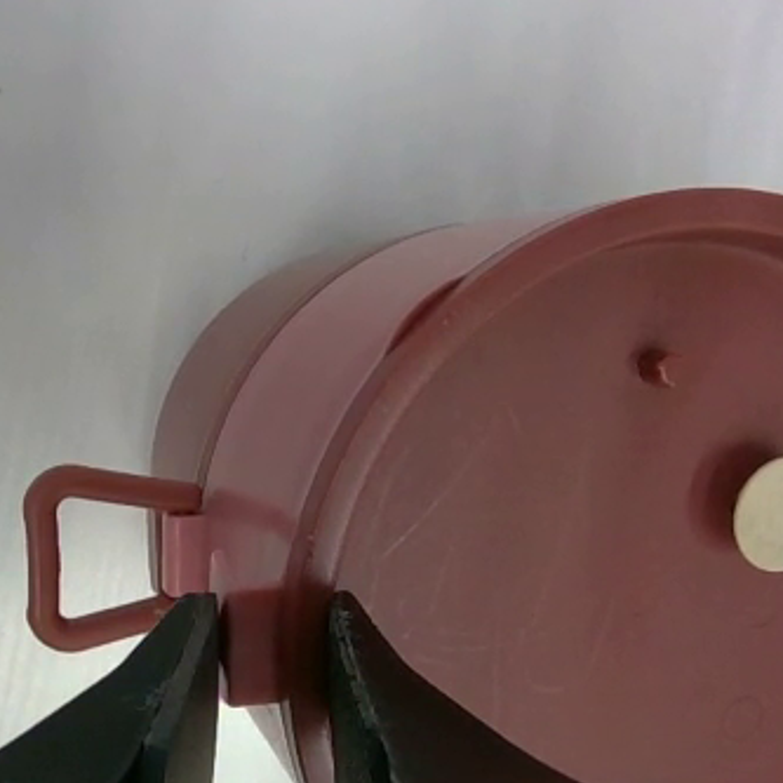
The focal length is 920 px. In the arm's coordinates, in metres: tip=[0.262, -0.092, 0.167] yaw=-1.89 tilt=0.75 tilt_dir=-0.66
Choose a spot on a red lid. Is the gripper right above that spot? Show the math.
Red lid: pixel (560, 443)
Going straight down, the gripper lands at: (267, 615)
Offset right in the picture ≈ 0.048 m
Offset up in the picture ≈ 0.026 m
Picture right, in the arm's axes = (cos(yaw), sin(yaw)) = (cos(-1.89), sin(-1.89)) = (-0.314, -0.949)
Picture up, in the arm's axes = (-sin(yaw), cos(yaw)) = (0.949, -0.314)
Move = offset right × picture right + offset up × picture up = 0.048 × (-0.314, -0.949) + 0.026 × (0.949, -0.314) = (0.010, -0.054) m
New position = tip + move = (0.262, -0.092) + (0.010, -0.054) = (0.272, -0.146) m
Distance to move = √(0.010² + (-0.054)²) = 0.055 m
Lined up (within 0.02 m)? 0.055 ≥ 0.02, so no
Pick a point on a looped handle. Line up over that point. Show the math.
Looped handle: pixel (69, 483)
Going straight down, the gripper lands at: (267, 615)
Offset right in the picture ≈ -0.027 m
Offset up in the picture ≈ 0.016 m
Picture right, in the arm's axes = (cos(yaw), sin(yaw)) = (cos(-1.89), sin(-1.89)) = (-0.314, -0.949)
Picture up, in the arm's axes = (-sin(yaw), cos(yaw)) = (0.949, -0.314)
Move = offset right × picture right + offset up × picture up = -0.027 × (-0.314, -0.949) + 0.016 × (0.949, -0.314) = (0.024, 0.021) m
New position = tip + move = (0.262, -0.092) + (0.024, 0.021) = (0.286, -0.071) m
Distance to move = √(0.024² + 0.021²) = 0.032 m
Lined up before moving (within 0.02 m)? 0.032 ≥ 0.02, so no
